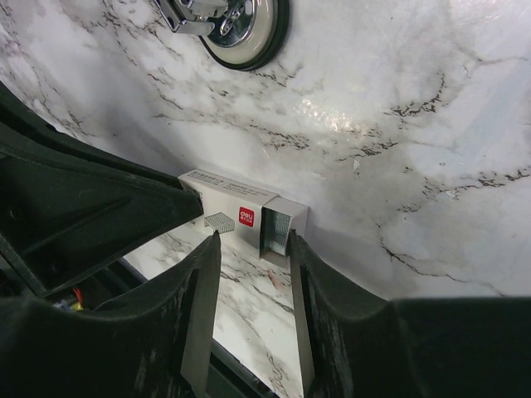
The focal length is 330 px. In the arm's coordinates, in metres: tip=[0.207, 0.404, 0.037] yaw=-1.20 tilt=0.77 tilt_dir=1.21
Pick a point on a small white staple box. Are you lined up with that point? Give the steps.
Small white staple box: at (236, 211)
Going straight down, the gripper lands at: (260, 239)
Gap right in the picture: about -0.013 m
Gap up in the picture: about 0.010 m
Picture right, in the arm's axes = (cos(yaw), sin(yaw)) = (cos(-1.20), sin(-1.20)) = (0.362, -0.932)
Picture up, in the arm's axes = (-sin(yaw), cos(yaw)) = (0.932, 0.362)
Move = gap right * picture right + gap up * picture up = -0.013 * (0.362, -0.932) + 0.010 * (0.932, 0.362) = (0.005, 0.016) m
Target = tip + move = (0.207, 0.404) + (0.005, 0.016) = (0.212, 0.420) m
Distance to move = sqrt(0.005^2 + 0.016^2) = 0.017 m
Lined up (within 0.02 m)? 0.017 < 0.02, so yes
